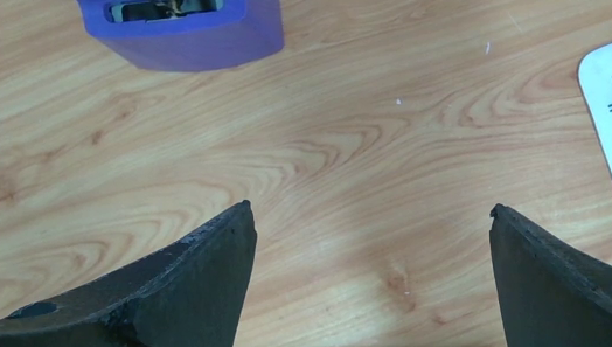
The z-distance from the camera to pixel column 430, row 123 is 31 centimeters.
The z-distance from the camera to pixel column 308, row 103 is 31 centimeters.
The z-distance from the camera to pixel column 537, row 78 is 29 centimeters.
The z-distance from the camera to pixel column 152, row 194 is 33 centimeters.
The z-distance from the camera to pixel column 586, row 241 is 30 centimeters.
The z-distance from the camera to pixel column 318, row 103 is 31 centimeters.
